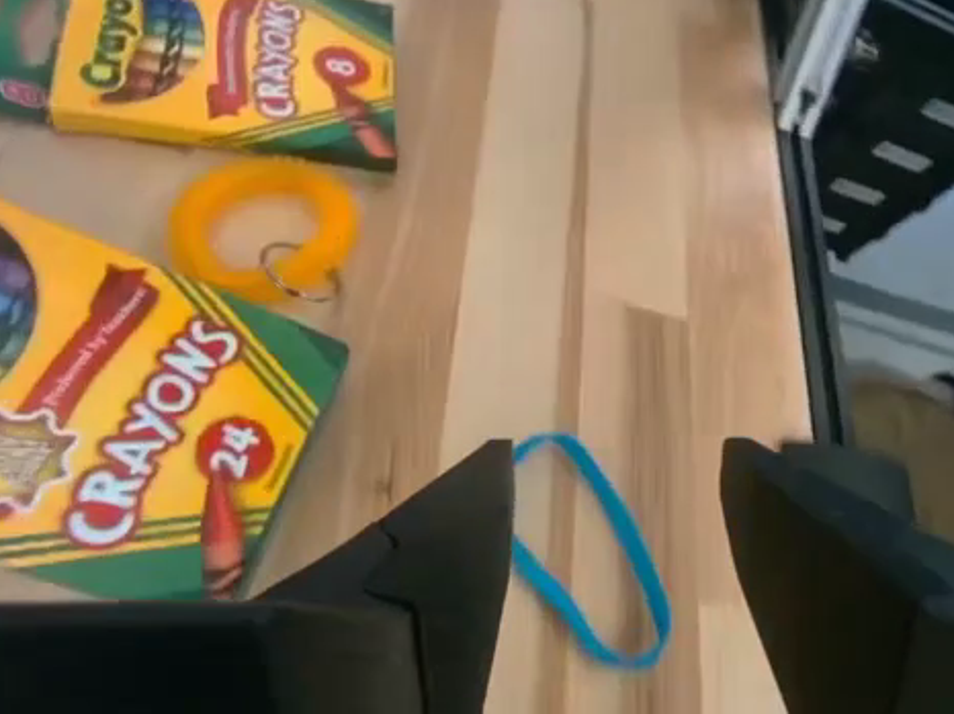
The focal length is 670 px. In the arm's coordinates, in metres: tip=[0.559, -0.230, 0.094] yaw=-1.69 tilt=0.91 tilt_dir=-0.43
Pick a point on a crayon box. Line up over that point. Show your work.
Crayon box: at (117, 395)
Going straight down, the gripper lands at: (480, 569)
Gap right in the picture ~ -0.092 m
Gap up in the picture ~ 0.025 m
Picture right, in the arm's axes = (cos(yaw), sin(yaw)) = (cos(-1.69), sin(-1.69)) = (-0.119, -0.993)
Picture up, in the arm's axes = (-sin(yaw), cos(yaw)) = (0.993, -0.119)
Move = gap right * picture right + gap up * picture up = -0.092 * (-0.119, -0.993) + 0.025 * (0.993, -0.119) = (0.036, 0.088) m
Goal = tip + move = (0.559, -0.230) + (0.036, 0.088) = (0.595, -0.142) m
Distance to move = sqrt(0.036**2 + 0.088**2) = 0.095 m
Already lined up (within 0.02 m)? 0.095 >= 0.02, so no
